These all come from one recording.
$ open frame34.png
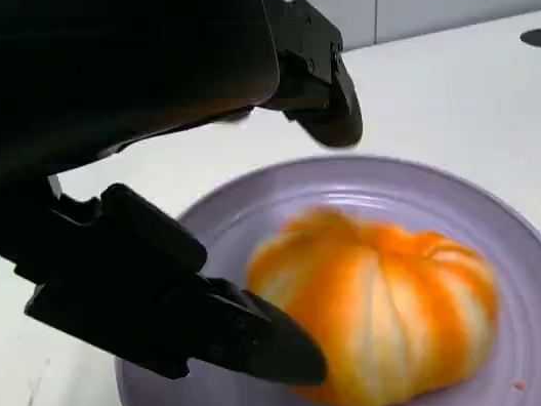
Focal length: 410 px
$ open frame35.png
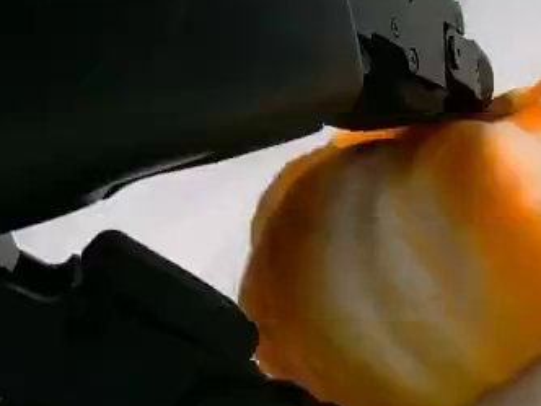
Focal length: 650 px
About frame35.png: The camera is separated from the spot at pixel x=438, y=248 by 4.7 in.
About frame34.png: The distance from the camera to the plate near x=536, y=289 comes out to 6.3 in.
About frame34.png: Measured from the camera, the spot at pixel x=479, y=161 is 9.8 in away.
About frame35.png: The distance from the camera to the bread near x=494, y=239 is 4.6 in.
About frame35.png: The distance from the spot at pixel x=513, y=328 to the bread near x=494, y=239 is 0.7 in.
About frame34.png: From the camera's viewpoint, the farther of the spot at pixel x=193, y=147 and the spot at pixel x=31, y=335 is the spot at pixel x=193, y=147.
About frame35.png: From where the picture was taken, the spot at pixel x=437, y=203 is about 4.7 in away.
